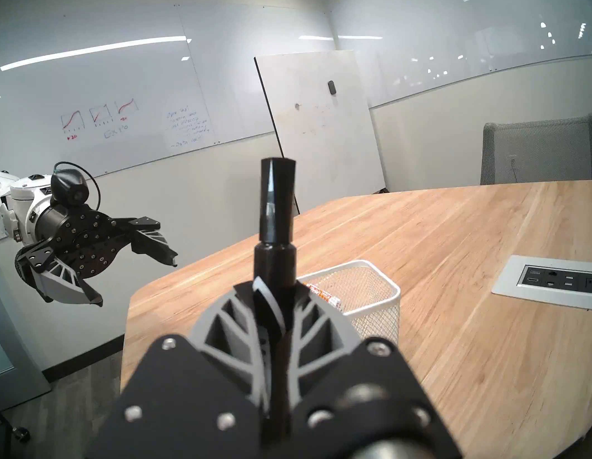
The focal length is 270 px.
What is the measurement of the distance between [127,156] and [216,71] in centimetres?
101.1

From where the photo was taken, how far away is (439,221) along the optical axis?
0.661m

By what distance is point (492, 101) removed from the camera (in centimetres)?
200.0

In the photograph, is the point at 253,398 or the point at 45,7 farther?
the point at 45,7

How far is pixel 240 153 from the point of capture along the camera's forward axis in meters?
2.239

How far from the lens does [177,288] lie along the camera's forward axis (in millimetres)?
685

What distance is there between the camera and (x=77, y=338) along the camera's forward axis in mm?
1619

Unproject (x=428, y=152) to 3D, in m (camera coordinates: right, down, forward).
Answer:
(1.299, -0.742, 2.577)

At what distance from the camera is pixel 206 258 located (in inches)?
34.40

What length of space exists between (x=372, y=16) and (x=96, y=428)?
3.846 m

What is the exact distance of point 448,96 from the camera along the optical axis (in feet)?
7.359

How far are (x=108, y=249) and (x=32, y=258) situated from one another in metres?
0.092

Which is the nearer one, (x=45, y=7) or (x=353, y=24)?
(x=45, y=7)

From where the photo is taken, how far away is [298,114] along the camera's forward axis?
90.10 inches

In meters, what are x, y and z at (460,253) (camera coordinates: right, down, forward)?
(0.302, 0.046, 0.486)

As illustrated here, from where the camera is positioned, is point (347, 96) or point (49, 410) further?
point (347, 96)

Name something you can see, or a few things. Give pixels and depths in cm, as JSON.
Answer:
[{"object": "wall whiteboard", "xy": [136, 117], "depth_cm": 171.4}]

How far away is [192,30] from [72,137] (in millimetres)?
1257
